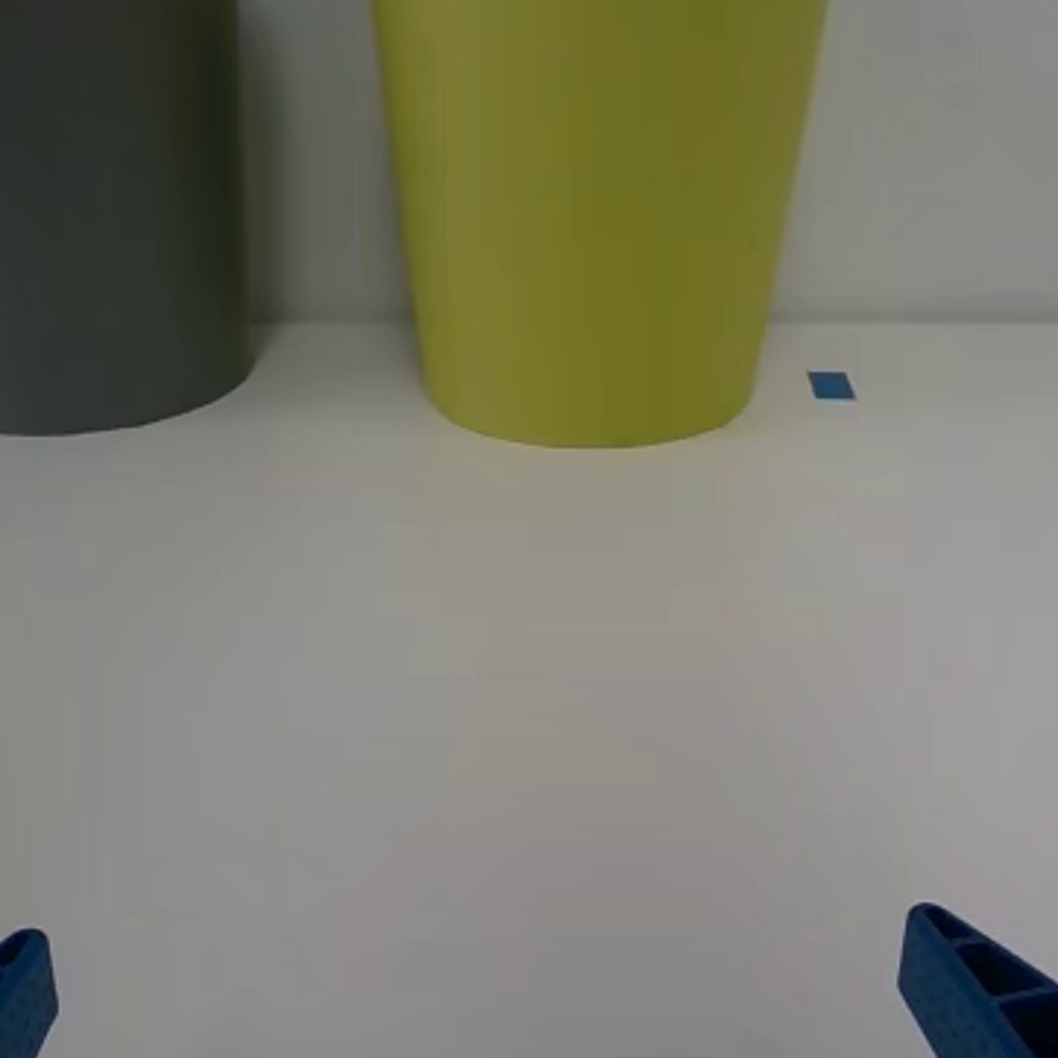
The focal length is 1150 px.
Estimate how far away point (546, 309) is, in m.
0.463
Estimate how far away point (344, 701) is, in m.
0.342
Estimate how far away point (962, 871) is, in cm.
27.6
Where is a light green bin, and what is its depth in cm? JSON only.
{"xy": [602, 118], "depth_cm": 41.7}
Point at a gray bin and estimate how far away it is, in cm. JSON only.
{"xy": [60, 118], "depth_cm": 45.1}
